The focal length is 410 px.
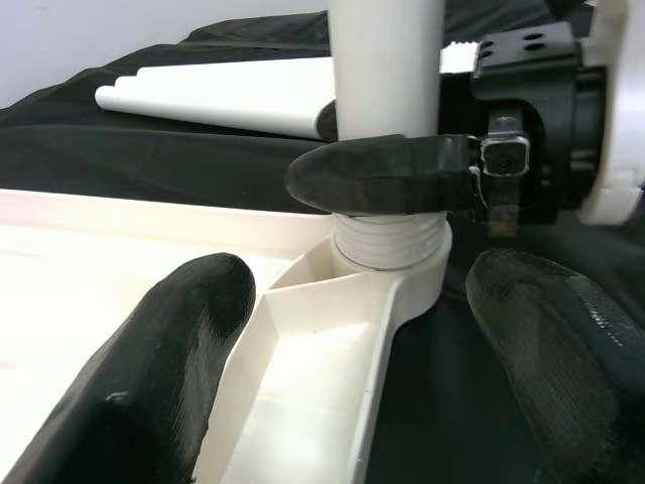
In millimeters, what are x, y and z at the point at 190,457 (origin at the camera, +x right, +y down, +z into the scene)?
(-22, 35, 66)

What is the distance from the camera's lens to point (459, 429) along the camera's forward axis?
153 mm

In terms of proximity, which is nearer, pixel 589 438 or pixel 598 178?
pixel 589 438

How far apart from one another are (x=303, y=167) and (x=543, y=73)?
0.08 meters

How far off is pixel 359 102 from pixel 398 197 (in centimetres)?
3.4

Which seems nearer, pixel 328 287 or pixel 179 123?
pixel 328 287

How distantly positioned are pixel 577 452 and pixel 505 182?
7.5cm

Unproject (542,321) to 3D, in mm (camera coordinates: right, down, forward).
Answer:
(37, 14, 70)

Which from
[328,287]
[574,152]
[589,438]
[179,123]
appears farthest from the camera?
[179,123]

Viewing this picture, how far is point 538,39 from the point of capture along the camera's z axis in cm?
12.3

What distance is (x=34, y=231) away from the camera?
0.26 m

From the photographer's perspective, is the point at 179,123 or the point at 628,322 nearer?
the point at 628,322

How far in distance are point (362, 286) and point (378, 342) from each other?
1.04 inches

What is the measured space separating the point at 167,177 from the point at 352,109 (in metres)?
0.22

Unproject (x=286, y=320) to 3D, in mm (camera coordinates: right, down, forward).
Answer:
(-18, 35, 178)

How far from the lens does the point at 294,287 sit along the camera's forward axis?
0.564 feet

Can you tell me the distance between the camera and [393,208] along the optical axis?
5.21 inches

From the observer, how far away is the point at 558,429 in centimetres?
6.7

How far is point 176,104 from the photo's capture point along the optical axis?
37.0cm

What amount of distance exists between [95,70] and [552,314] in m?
0.57

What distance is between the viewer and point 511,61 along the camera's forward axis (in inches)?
4.59

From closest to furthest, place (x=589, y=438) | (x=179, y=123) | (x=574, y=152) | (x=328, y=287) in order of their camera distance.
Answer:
(x=589, y=438) < (x=574, y=152) < (x=328, y=287) < (x=179, y=123)

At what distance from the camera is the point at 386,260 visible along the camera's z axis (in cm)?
16.7
